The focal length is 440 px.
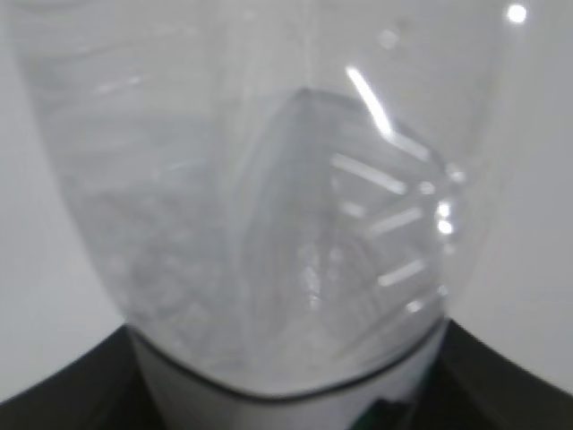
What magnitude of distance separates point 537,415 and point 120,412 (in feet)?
0.20

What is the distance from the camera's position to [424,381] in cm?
8.4

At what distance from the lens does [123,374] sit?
0.07 meters

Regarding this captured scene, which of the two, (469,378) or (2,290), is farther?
(2,290)

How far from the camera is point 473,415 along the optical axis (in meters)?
0.06

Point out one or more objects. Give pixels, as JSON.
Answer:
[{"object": "water bottle", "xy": [376, 179]}]

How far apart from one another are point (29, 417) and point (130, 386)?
1.5 cm

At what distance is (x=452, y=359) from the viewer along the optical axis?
0.254 ft

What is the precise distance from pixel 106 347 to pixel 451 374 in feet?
0.20

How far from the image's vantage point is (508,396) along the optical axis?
66mm

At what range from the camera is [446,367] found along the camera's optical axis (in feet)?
0.25

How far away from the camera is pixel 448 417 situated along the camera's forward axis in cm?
7.2

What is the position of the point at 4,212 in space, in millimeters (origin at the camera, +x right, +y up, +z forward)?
(-156, -8, 242)

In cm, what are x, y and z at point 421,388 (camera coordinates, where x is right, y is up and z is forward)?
(2.6, -3.7, 8.6)

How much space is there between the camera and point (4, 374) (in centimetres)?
21.8

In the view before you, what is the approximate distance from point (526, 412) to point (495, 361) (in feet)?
0.05
